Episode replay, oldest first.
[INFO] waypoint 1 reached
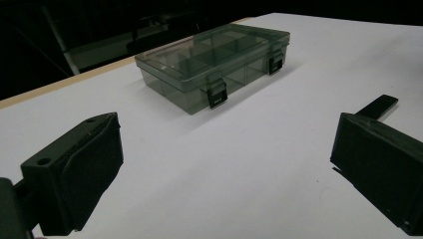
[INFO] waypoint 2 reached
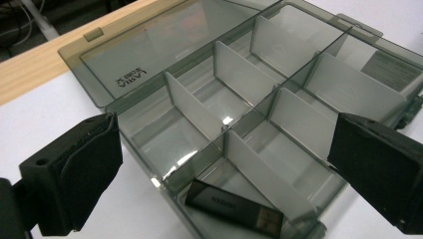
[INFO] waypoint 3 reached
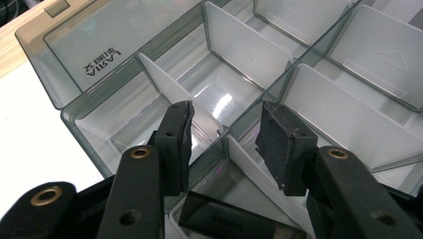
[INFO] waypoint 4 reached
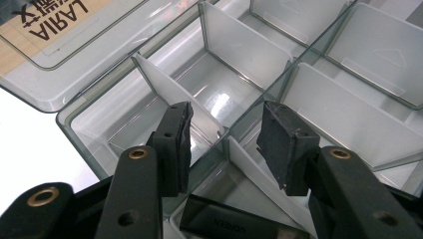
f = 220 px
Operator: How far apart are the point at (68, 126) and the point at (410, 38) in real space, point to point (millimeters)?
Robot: 170 millimeters.
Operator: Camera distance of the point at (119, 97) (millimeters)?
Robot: 149 millimeters.
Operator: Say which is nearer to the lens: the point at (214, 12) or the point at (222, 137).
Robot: The point at (222, 137).
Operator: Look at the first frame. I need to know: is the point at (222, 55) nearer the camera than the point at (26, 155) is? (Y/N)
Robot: N.
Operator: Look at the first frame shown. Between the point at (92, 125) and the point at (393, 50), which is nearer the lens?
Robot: The point at (92, 125).
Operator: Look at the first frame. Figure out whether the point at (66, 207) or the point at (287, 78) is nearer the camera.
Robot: The point at (66, 207).
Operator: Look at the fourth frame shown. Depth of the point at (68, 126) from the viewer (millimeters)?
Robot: 103 millimeters.
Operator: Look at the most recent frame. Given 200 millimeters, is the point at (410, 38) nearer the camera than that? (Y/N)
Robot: Y.
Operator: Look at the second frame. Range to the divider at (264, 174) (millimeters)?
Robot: 123 millimeters.
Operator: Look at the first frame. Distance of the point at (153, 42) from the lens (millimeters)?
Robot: 1224 millimeters.
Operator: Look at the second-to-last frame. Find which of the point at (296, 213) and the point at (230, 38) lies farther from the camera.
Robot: The point at (230, 38).
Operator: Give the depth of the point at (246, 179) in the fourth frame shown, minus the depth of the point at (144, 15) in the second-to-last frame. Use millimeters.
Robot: -63 millimeters.
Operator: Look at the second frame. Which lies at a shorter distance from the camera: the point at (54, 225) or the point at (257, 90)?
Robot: The point at (54, 225).
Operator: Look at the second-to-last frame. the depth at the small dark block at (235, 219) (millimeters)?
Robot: 105 millimeters.
